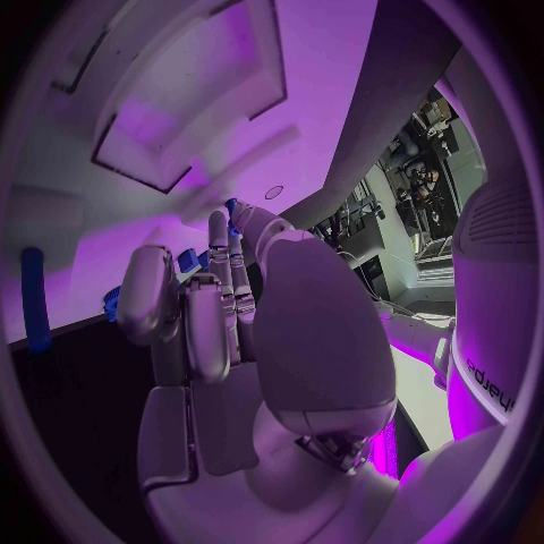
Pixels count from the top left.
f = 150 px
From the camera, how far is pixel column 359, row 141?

14.8 centimetres

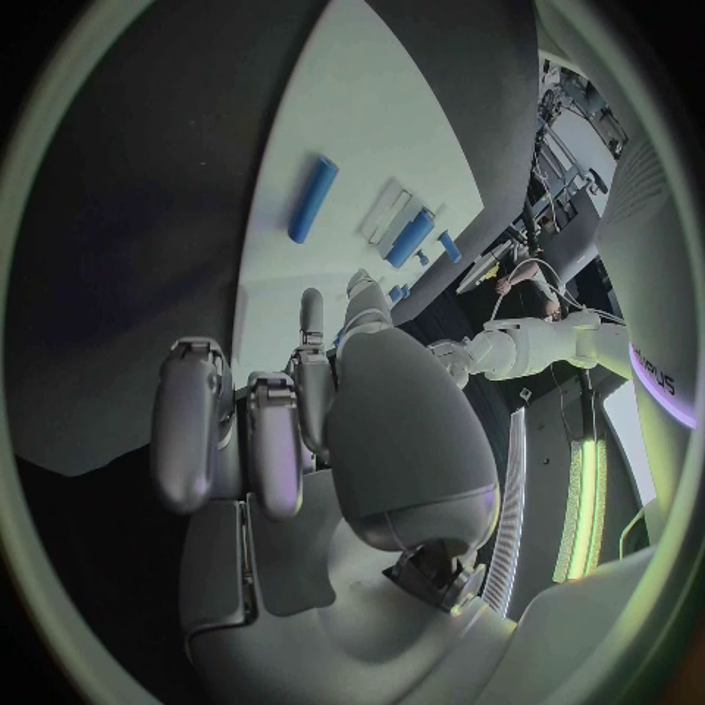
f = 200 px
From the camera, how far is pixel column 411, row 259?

29.1 centimetres

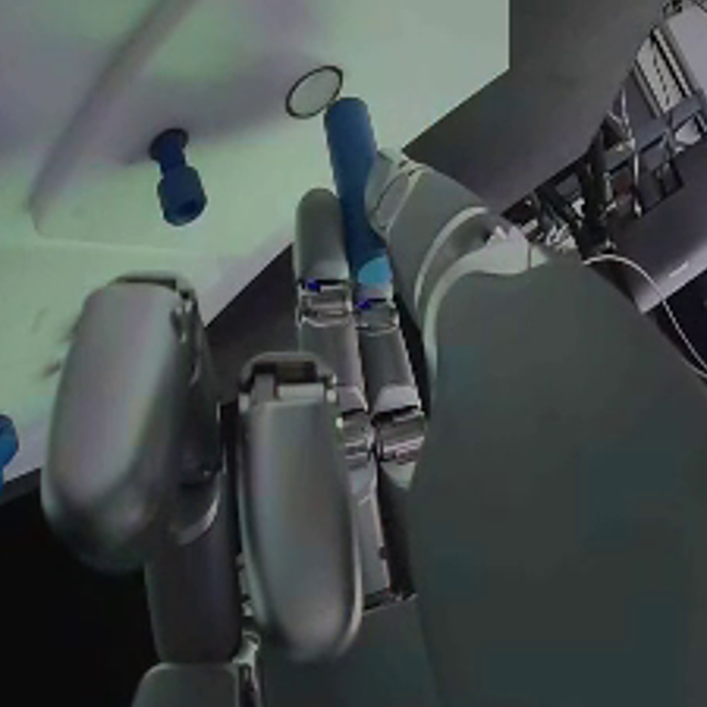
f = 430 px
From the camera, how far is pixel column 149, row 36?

8.7 centimetres

